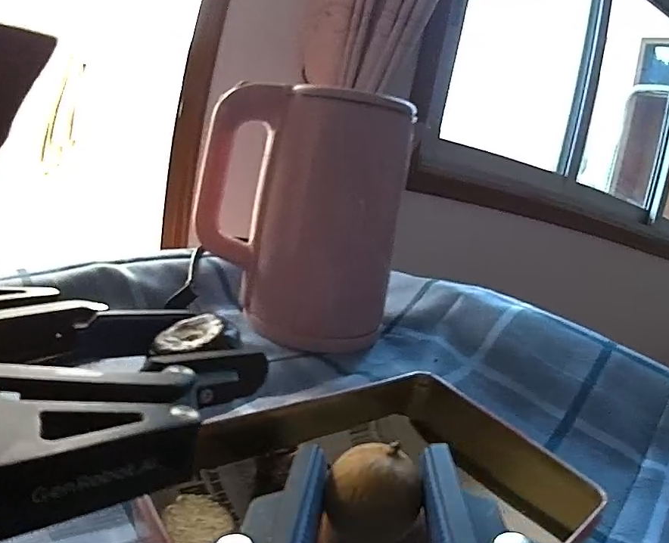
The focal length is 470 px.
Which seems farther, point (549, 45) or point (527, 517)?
point (549, 45)

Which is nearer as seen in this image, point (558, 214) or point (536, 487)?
point (536, 487)

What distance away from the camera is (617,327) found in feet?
5.250

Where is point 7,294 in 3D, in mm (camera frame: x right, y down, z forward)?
(-128, 4, 148)

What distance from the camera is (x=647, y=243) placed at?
1.501 m

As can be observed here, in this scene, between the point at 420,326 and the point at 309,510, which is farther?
the point at 420,326

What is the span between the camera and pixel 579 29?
1.266 meters

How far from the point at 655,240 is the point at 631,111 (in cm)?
52.1

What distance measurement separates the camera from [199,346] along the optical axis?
164 mm

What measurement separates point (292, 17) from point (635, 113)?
1.319m

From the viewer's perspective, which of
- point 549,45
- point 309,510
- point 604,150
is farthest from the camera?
point 604,150

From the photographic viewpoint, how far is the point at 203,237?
16.31 inches

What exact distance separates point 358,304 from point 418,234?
87.2 cm

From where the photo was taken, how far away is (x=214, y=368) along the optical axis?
15.1cm

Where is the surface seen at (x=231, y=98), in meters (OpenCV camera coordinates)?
(-0.090, -0.152, 0.378)

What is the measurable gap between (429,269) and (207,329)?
1.173 m

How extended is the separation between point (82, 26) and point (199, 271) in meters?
1.035

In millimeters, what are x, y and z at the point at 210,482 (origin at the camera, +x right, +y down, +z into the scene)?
(-66, 107, 215)

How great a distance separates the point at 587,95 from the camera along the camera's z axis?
130.7 cm

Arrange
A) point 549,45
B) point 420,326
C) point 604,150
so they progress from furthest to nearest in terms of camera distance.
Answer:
point 604,150
point 549,45
point 420,326

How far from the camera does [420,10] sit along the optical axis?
93.9cm

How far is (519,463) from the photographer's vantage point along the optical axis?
241 millimetres

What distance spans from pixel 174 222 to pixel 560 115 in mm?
1237
